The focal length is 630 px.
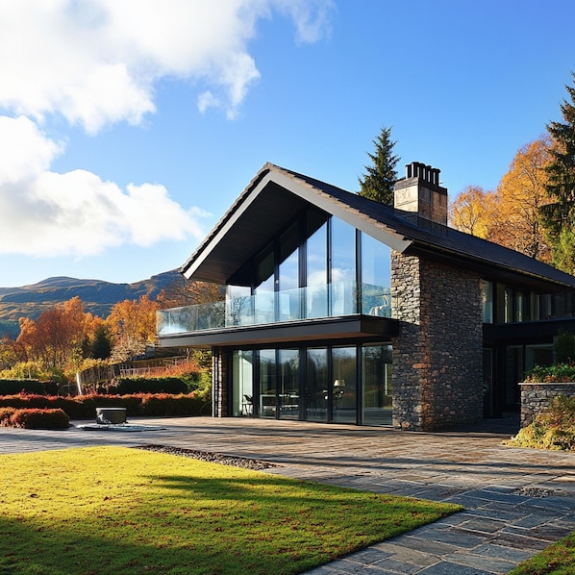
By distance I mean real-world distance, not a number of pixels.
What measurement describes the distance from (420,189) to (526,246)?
2366 cm

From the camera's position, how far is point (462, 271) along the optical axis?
59.5ft

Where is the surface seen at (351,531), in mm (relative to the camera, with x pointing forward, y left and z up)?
(5953, -601, -2291)

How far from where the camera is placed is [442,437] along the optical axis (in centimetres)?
1473

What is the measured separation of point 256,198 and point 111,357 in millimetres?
39614

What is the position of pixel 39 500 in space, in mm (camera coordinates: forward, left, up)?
(7278, 2842, -2444)

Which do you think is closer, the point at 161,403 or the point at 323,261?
the point at 323,261

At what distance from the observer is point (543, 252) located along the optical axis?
4068cm

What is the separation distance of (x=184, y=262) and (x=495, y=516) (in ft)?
56.4

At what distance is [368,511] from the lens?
675 centimetres

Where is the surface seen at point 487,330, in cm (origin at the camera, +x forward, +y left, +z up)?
(1935, -614, -131)

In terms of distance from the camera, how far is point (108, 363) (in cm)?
4114

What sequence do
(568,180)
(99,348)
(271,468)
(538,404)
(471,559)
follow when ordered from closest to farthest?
(471,559), (271,468), (538,404), (568,180), (99,348)

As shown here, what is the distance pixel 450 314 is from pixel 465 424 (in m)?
3.10

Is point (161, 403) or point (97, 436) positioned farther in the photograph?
point (161, 403)

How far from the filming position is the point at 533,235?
40.7 m

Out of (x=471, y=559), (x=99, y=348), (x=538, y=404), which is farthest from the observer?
(x=99, y=348)

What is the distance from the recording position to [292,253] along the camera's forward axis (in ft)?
66.6

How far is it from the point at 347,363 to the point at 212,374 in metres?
6.42

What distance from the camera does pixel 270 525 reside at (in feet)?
20.1

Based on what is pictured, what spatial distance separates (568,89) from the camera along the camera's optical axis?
123ft

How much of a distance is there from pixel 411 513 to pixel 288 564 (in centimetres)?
209

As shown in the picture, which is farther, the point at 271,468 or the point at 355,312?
the point at 355,312
